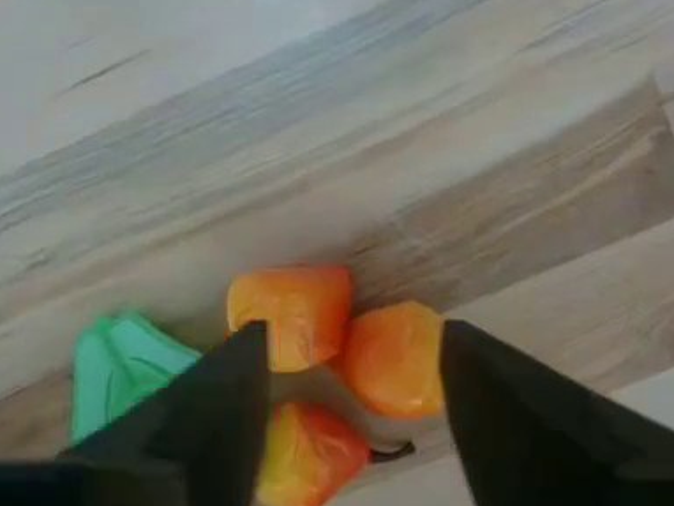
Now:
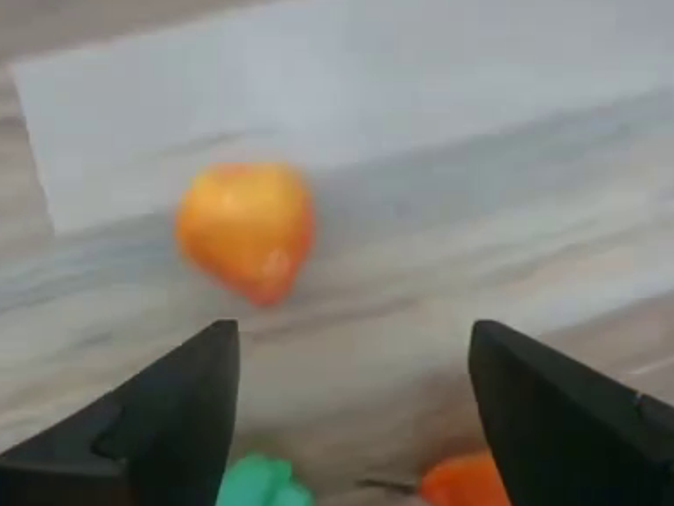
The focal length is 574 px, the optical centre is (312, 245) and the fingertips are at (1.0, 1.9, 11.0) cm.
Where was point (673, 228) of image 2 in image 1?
[539, 79]
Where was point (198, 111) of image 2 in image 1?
[82, 48]
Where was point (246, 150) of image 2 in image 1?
[133, 74]
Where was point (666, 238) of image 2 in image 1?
[533, 90]
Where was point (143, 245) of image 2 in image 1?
[64, 176]
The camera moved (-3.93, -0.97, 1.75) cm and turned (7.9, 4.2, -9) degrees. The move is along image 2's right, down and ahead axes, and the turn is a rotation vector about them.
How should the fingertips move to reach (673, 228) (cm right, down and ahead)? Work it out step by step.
Match in image 1: (539, 79)
Lens distortion: small
With the camera's turn undone = (539, 79) rotated by (-7.9, -4.2, 9) degrees = (503, 197)
Disparity in x = 503 - 673 = -170 px
Pixels from centre = 503 - 312 = 191 px
Depth = (focal length * move right - pixels from centre * move ahead) / disparity = (574 * (-3.93) - 191 * 1.75) / (-170) = (-2255.82 - 334.25) / (-170) = -2590.07 / (-170) = 15.2 cm
Right of the camera = (x - centre x) * depth / focal length = (673 - 312) * 15.2 / 574 = 9.6 cm
Down from the camera = (y - centre y) * depth / focal length = (228 - 245) * 15.2 / 574 = -0.5 cm
Offset = (right, down, depth) - fingertips = (9.6, -0.5, 15.2) - (1.0, 1.9, 11.0) = (8.6, -2.4, 4.2) cm
If I closed now, would that point be between the fingertips? no
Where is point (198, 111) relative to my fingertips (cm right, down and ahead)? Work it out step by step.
Match in image 1: (82, 48)
Lens distortion: small
With the camera's turn undone = (82, 48) rotated by (-7.9, -4.2, 9) degrees = (70, 92)
Disparity in x = 70 - 198 = -128 px
Pixels from centre = 70 - 312 = -242 px
Depth = (focal length * move right - pixels from centre * move ahead) / disparity = (574 * (-3.93) - (-242) * 1.75) / (-128) = (-2255.82 - (-423.5)) / (-128) = -1832.32 / (-128) = 14.3 cm
Right of the camera = (x - centre x) * depth / focal length = (198 - 312) * 14.3 / 574 = -2.8 cm
Down from the camera = (y - centre y) * depth / focal length = (111 - 245) * 14.3 / 574 = -3.3 cm
Offset = (right, down, depth) - fingertips = (-2.8, -3.3, 14.3) - (1.0, 1.9, 11.0) = (-3.8, -5.2, 3.3) cm
If I closed now, would that point be between the fingertips? no
